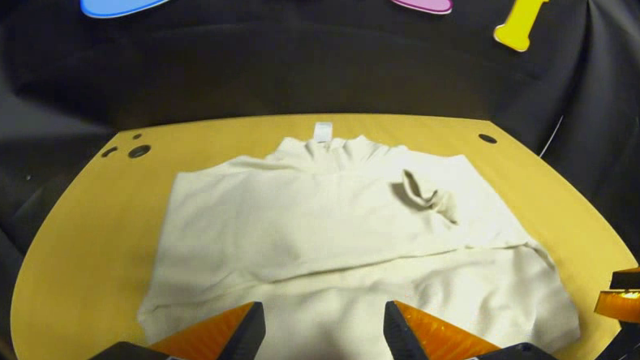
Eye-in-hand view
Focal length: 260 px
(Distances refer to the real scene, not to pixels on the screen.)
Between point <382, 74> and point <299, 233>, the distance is 0.472 m.
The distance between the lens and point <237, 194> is 0.345 m.
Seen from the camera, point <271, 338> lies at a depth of 0.181 m.
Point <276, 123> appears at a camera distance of 0.597 m.
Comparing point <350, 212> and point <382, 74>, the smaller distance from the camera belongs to point <350, 212>.
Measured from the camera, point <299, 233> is 0.280 m away.
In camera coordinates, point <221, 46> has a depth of 0.434 m.
